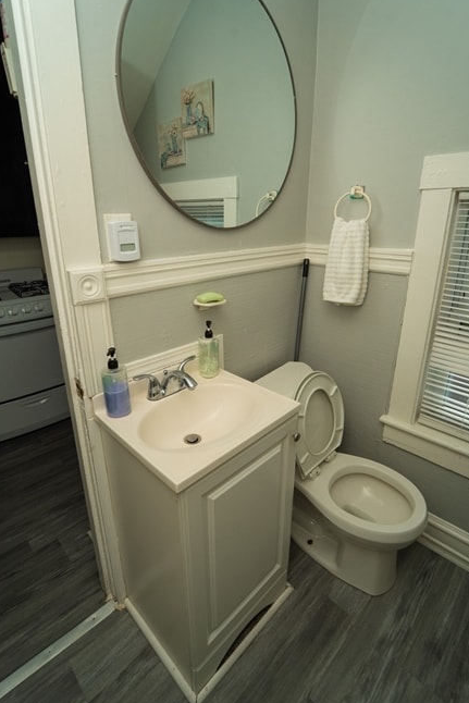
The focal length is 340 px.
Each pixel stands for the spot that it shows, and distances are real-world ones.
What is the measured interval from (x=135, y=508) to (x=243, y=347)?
0.76 m

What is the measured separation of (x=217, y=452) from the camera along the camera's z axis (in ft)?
2.94

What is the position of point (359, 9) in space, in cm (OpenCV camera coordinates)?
(48, -131, 119)

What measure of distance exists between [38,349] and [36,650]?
1.55 m

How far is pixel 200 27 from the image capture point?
1049mm

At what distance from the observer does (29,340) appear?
7.13ft

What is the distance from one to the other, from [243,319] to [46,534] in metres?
1.39

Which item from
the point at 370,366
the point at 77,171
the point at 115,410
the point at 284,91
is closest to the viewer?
the point at 77,171

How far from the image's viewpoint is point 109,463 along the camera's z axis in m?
1.14

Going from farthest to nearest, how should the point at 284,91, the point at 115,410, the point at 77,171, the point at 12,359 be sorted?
the point at 12,359, the point at 284,91, the point at 115,410, the point at 77,171

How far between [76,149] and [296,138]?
3.24 feet

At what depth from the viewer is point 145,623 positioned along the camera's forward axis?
4.29ft

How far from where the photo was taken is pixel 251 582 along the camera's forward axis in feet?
4.02

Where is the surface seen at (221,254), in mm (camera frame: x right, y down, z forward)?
(-52, -386, 1289)

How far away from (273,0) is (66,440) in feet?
8.39

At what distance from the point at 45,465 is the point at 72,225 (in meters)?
1.74

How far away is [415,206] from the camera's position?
1264mm

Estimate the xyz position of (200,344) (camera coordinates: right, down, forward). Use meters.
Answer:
(-0.13, -0.03, 1.28)

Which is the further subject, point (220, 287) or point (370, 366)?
point (370, 366)

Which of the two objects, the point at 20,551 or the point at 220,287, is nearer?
the point at 220,287

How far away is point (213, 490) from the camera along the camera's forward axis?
36.2 inches

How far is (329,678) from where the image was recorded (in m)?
1.20

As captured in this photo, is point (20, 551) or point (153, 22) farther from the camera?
point (20, 551)
